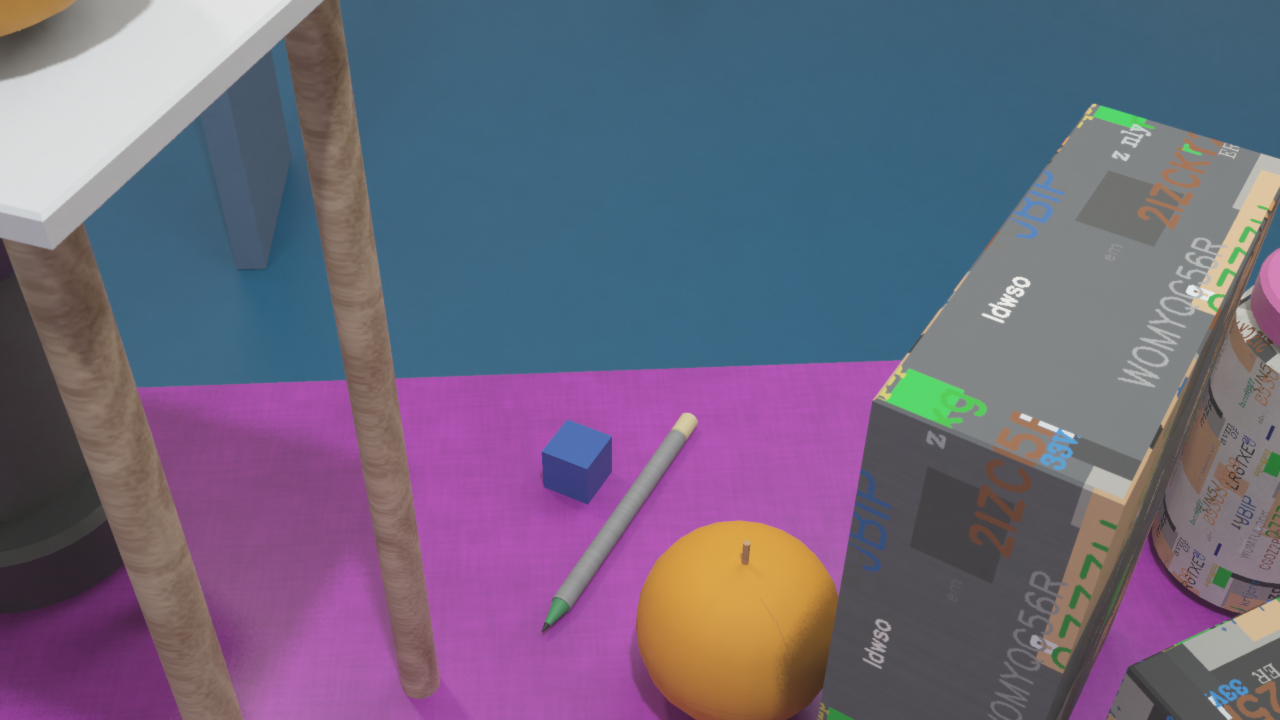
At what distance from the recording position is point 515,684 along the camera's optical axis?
512 millimetres

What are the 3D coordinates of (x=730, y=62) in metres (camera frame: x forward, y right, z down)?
(2.148, 0.142, -0.468)

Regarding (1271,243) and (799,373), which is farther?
(1271,243)

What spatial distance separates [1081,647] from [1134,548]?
0.251ft

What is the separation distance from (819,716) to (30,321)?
311 mm

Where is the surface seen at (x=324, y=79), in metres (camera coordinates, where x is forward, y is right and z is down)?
(0.333, -0.077, -0.069)

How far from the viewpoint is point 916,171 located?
1.927 metres

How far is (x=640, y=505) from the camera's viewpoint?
573 mm

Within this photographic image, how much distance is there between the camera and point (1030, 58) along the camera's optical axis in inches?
85.34

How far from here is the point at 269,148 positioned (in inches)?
70.34

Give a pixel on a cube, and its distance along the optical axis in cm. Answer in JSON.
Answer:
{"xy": [577, 461], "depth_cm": 56.8}

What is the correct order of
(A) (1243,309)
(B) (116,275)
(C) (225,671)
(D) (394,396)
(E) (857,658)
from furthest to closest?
(B) (116,275)
(A) (1243,309)
(D) (394,396)
(E) (857,658)
(C) (225,671)

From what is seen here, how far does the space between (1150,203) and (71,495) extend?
0.408 m

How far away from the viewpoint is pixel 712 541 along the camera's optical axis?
479 millimetres

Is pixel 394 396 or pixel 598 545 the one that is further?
pixel 598 545

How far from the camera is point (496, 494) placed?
0.584 meters

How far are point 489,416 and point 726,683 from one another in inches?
8.09

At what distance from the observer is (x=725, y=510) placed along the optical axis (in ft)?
1.897
